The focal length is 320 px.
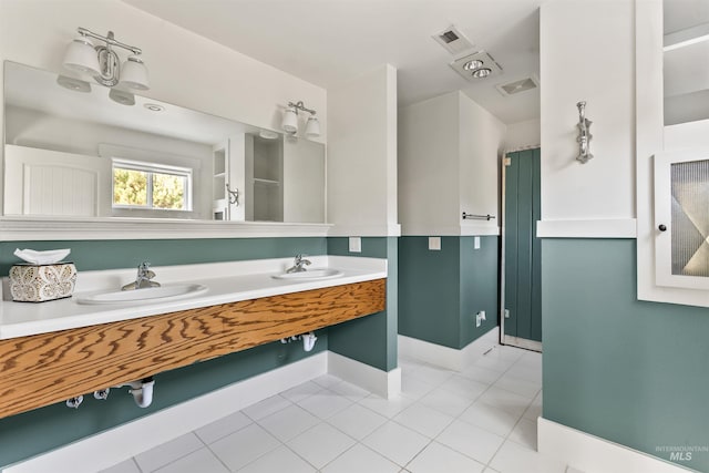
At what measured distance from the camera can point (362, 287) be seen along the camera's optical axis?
210 centimetres

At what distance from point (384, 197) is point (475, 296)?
1.42 meters

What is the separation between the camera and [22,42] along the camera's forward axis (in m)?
1.36

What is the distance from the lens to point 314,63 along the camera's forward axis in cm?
219

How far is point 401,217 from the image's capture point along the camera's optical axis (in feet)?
10.2

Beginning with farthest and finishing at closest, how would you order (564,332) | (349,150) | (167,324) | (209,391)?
1. (349,150)
2. (209,391)
3. (564,332)
4. (167,324)

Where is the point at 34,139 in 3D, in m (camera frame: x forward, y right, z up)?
(1.37, -1.36, 0.41)

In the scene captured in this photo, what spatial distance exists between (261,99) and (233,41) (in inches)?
14.2

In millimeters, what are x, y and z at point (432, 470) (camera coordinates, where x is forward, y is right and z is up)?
(1521, 369, -1105)

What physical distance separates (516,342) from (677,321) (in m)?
2.02

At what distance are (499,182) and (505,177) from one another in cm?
9

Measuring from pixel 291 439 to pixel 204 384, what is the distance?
619 millimetres

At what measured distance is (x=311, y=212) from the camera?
8.00 feet

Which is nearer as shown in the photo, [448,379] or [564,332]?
[564,332]

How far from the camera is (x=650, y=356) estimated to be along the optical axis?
4.54 feet

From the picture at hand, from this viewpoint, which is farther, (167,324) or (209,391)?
(209,391)

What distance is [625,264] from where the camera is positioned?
1.45 m

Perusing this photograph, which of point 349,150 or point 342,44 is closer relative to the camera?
point 342,44

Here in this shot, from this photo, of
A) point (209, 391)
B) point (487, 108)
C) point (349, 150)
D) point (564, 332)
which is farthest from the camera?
point (487, 108)

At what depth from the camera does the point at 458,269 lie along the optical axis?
271cm

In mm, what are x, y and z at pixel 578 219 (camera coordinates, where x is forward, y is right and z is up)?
(1561, 1088, 81)

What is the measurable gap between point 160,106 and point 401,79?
1.67m

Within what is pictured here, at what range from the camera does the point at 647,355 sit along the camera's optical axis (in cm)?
139
